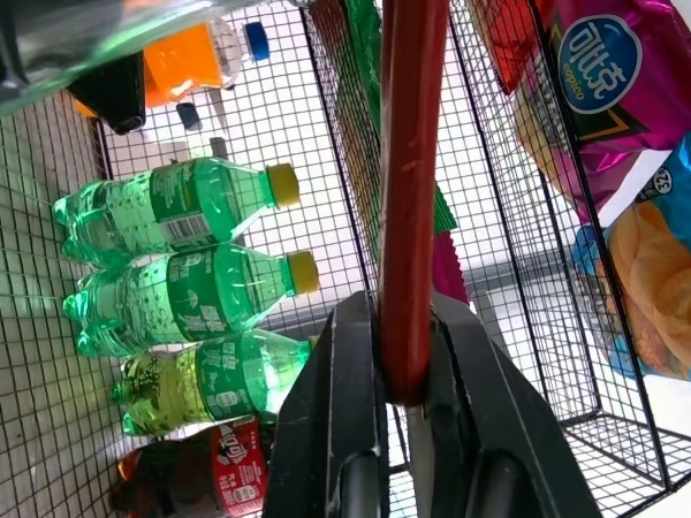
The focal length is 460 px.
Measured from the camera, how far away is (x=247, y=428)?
301 millimetres

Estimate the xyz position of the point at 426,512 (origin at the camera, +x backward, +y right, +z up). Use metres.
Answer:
(-0.066, 0.012, -0.038)

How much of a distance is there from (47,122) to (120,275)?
124mm

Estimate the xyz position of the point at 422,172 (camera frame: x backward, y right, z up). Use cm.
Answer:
(-6.5, 1.1, 1.2)

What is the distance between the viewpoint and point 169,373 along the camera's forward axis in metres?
0.320

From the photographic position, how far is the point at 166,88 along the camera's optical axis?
0.353m

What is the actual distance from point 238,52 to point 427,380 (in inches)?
14.27

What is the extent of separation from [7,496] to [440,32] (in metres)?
0.253

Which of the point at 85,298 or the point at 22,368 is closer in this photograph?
the point at 22,368

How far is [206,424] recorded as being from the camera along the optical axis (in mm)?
321

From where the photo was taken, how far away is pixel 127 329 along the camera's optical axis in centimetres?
29.0

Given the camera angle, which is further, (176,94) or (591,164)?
(176,94)

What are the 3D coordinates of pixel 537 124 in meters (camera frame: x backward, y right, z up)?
(-0.315, 0.134, 0.093)

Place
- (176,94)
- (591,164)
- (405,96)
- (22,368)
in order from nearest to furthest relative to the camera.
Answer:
(405,96)
(22,368)
(591,164)
(176,94)

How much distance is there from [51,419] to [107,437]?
2.53 inches

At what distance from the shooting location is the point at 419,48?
6.2 cm

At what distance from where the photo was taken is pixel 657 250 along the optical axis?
236 mm

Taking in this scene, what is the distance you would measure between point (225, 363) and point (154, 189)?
0.127 m

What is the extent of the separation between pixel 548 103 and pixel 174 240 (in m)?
0.260

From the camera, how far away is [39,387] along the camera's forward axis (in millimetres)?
242

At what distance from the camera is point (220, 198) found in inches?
12.08

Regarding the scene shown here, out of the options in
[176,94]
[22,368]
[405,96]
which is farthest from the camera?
[176,94]
